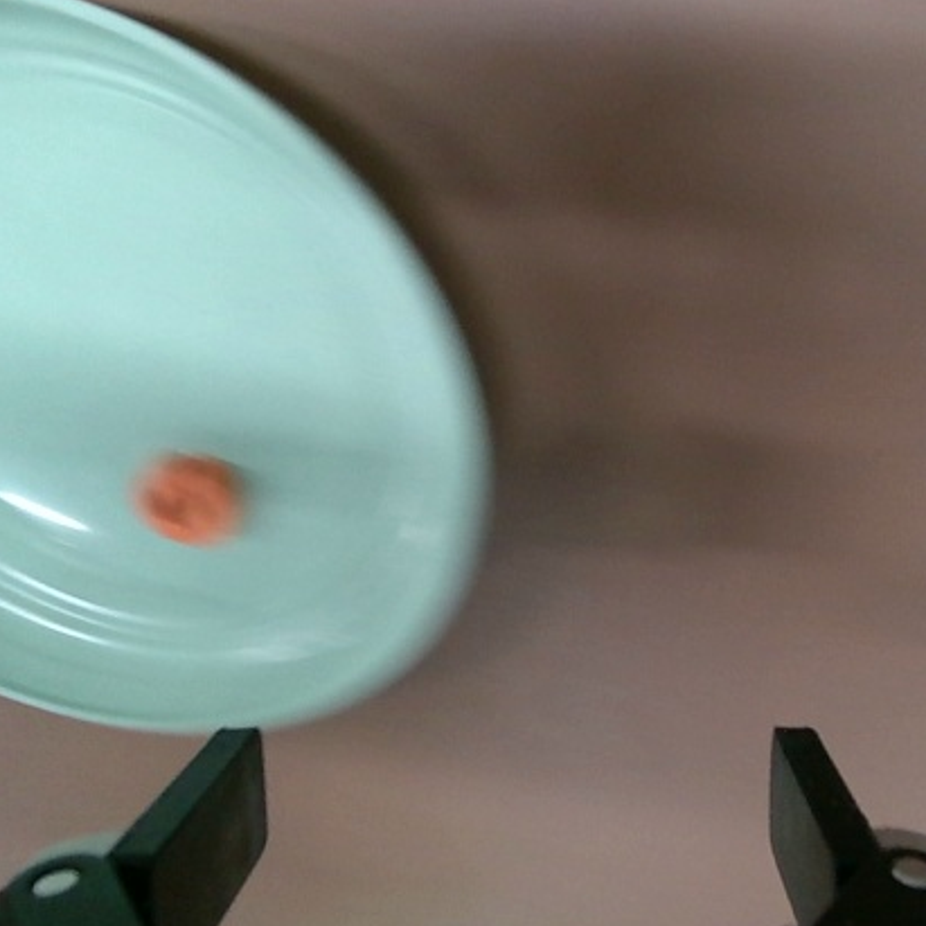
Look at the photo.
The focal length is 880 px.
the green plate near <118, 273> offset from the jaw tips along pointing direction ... 5.1 cm
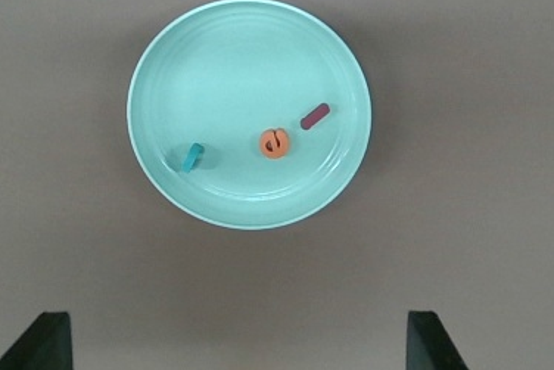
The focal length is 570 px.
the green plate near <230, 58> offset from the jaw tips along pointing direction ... 31.2 cm
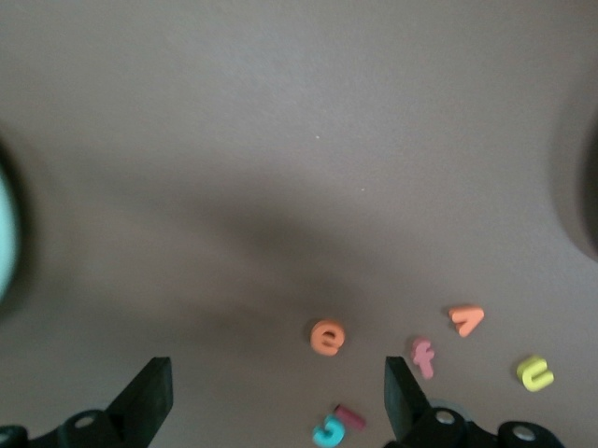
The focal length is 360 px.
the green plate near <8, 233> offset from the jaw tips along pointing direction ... 7.4 cm
